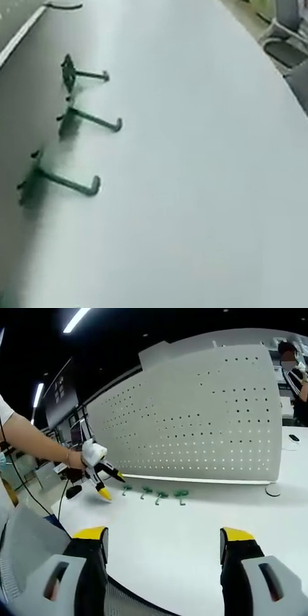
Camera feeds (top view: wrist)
- Taking 90 millimetres as the threshold, is the white table at (217, 208) beyond it from the camera?
- yes
- Between the point at (135, 2) and the point at (225, 233), which is nearer the lens?
- the point at (225, 233)
- i need the depth for the point at (193, 153)
No need to be exact.
- approximately 226 millimetres
- Please identify which of the point at (124, 79) and the point at (14, 146) is nearest the camera.
- the point at (14, 146)
- Check whether the distance from the camera to the point at (285, 203) is below 500 millimetres.
- yes
- Tell me how far it is between the point at (285, 203) and the white table at (217, 208). No need to be exact.
- approximately 68 millimetres
- What's the z-distance of the point at (210, 51) from the camera? No need to be exact.
- approximately 382 millimetres
